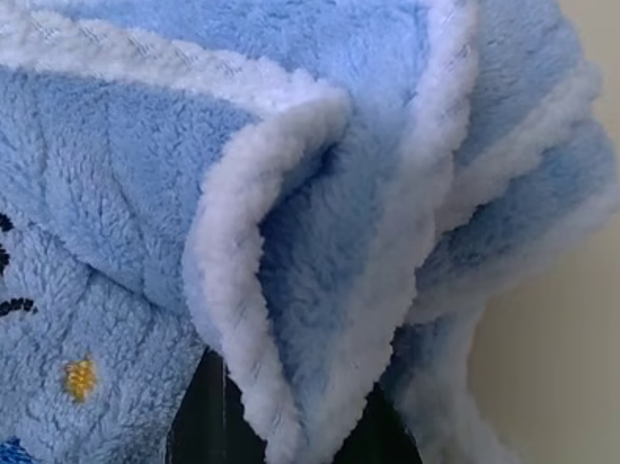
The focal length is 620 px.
Given pixel <589, 311> and pixel <178, 2>, return the one closer to the camera. -> pixel <178, 2>
How far does pixel <68, 366> lie from the point of view of this shot, in m? -> 0.098
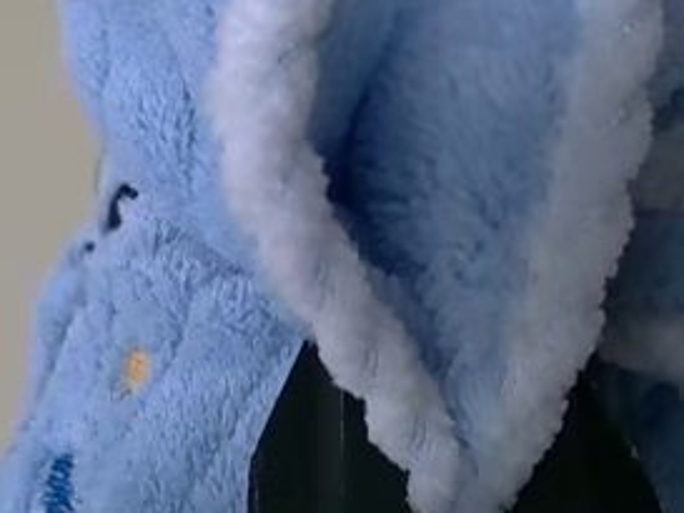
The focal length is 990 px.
How far does the light blue terry rag seen at <557, 193> lie from the point of view of this shot, in m? -> 0.083
